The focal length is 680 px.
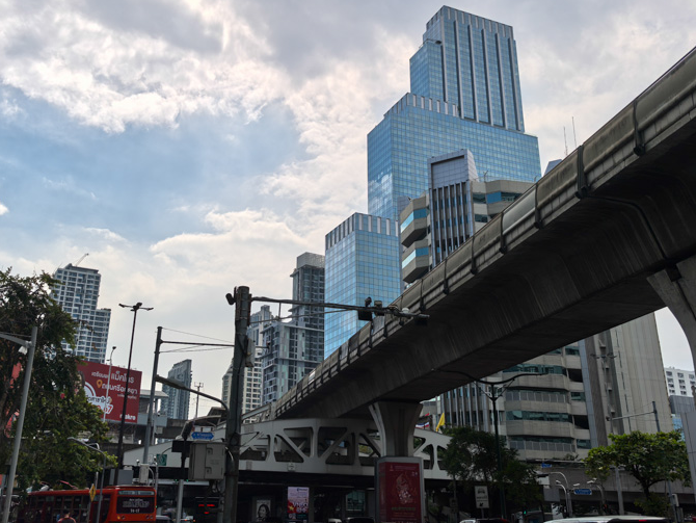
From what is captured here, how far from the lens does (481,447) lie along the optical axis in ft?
176

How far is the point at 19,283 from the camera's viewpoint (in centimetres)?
3386

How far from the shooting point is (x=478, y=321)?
31.5 meters

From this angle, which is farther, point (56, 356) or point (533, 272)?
point (56, 356)

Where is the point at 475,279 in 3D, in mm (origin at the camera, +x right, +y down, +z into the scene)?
(5093, 693, 27649)

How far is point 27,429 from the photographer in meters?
34.7

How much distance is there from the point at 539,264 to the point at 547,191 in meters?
4.12

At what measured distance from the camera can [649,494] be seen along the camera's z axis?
130 feet

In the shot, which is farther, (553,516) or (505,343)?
(553,516)

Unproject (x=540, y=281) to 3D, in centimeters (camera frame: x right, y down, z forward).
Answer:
(728, 73, 2622)

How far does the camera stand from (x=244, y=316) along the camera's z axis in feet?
53.9

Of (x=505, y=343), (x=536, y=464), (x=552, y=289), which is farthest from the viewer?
(x=536, y=464)

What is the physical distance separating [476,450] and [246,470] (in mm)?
19661

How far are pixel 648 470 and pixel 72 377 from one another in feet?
104

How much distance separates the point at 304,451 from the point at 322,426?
12512 mm

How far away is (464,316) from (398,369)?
34.1 ft

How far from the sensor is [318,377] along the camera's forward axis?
53907mm

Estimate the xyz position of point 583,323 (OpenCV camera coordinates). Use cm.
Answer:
(944, 249, 2799)

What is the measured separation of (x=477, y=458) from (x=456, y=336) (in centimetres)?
2245

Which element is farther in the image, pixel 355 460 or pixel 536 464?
pixel 536 464

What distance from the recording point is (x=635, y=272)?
71.5ft

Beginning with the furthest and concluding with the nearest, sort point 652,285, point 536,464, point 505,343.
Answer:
point 536,464 > point 505,343 > point 652,285

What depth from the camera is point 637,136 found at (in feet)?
59.6
